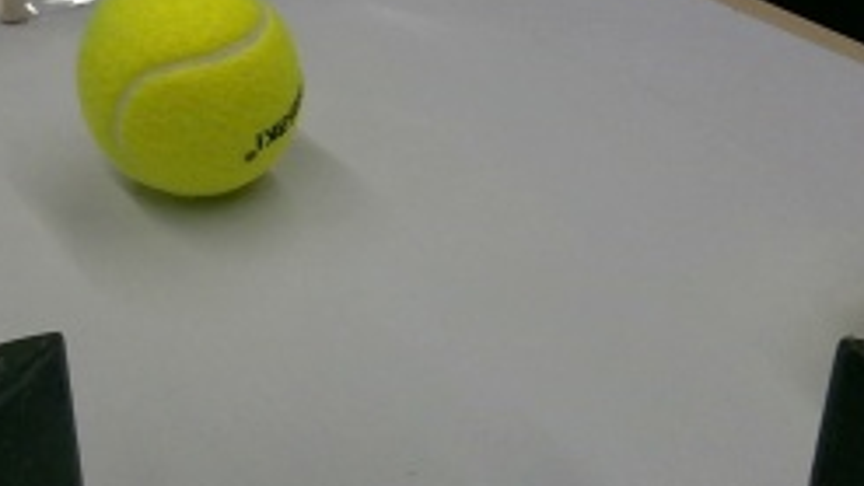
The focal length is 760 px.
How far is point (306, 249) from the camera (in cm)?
23.6
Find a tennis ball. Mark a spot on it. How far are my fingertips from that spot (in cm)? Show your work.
Where the fingertips would meet: pixel (440, 358), depth ≈ 11.2 cm
Tennis ball: pixel (187, 57), depth ≈ 20.1 cm
Ahead = object depth - fingertip depth = 20.1 - 11.2 = 8.9 cm
Right of the fingertips ≈ -6.0 cm
Down from the fingertips ≈ -7.4 cm
Straight-line distance = √(ahead² + right² + down²) = √(8.9² + (-6.0)² + (-7.4)²) = 13.0 cm
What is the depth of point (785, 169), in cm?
30.6
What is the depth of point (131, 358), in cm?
19.7
